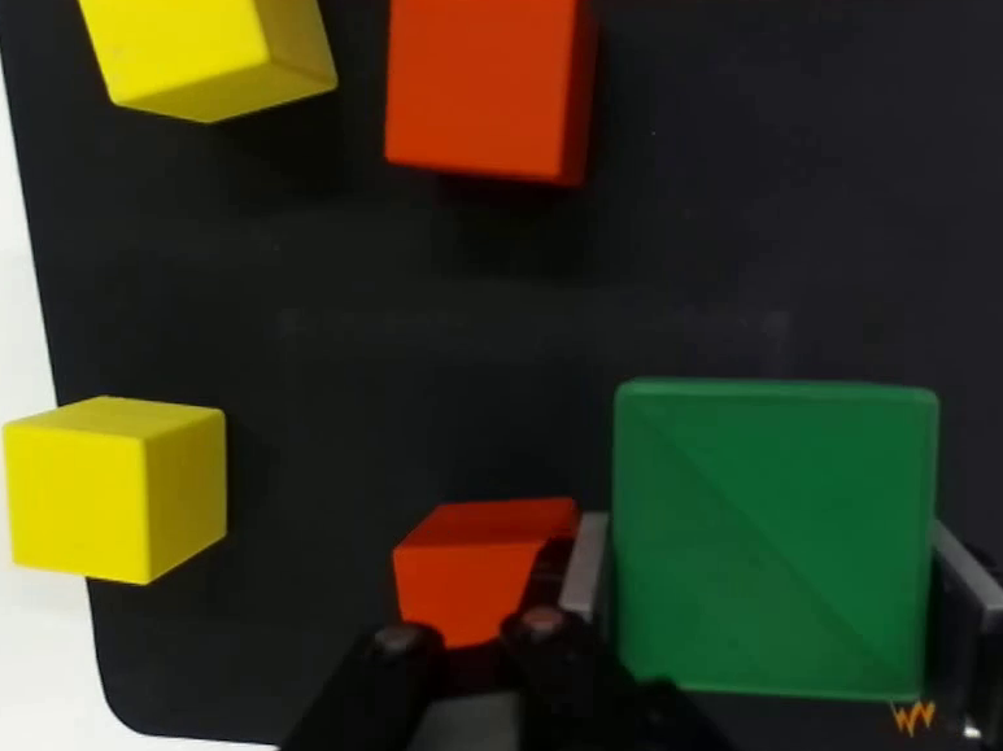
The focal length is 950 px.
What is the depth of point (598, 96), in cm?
29.5
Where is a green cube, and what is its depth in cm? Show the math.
Position in the image: (768, 472)
Opposite edges: (614, 529), (928, 545)
Span in pixels = sqrt((928 - 614)^2 + (545 - 529)^2) = 314 px
True span ≈ 5.1 cm
Depth = focal length * true span / span in pixels = 950 * 5.1 / 314 = 15.4 cm
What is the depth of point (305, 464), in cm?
33.9
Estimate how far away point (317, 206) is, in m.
0.316
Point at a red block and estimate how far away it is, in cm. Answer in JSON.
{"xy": [492, 47], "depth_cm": 24.6}
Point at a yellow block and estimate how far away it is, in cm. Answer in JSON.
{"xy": [110, 459], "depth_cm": 29.1}
